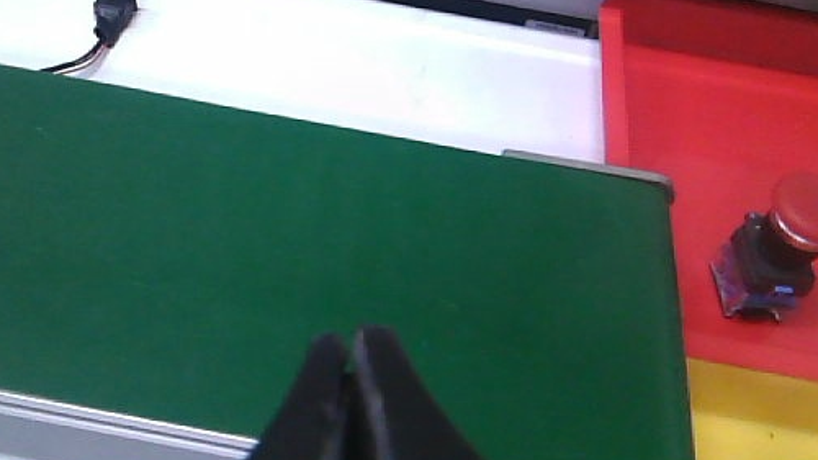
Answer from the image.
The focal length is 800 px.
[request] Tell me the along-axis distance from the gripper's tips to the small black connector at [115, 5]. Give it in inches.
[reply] 15.7 inches
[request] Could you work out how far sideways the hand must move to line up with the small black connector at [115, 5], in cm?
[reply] left: 14.6 centimeters
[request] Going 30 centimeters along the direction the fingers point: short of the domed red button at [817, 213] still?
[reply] no
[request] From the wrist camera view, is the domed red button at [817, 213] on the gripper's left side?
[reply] no
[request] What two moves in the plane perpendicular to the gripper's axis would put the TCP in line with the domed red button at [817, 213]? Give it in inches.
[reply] right: 7.9 inches / down: 2.7 inches
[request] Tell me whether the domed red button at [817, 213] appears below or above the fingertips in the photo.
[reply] above
